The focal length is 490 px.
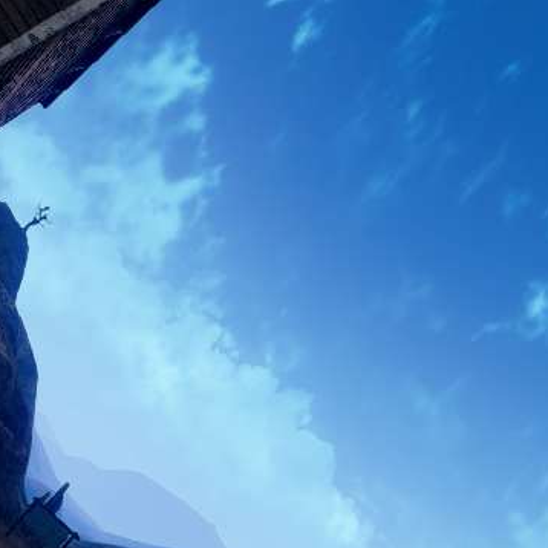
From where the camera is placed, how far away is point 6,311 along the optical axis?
3730cm

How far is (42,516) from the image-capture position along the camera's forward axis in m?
21.2

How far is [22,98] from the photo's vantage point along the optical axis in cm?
1230

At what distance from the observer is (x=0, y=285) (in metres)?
41.5

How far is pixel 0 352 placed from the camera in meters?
28.4

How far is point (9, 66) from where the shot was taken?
317 inches

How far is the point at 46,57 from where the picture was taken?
9550 mm

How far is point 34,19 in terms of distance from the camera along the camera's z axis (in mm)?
7661

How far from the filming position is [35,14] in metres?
7.68
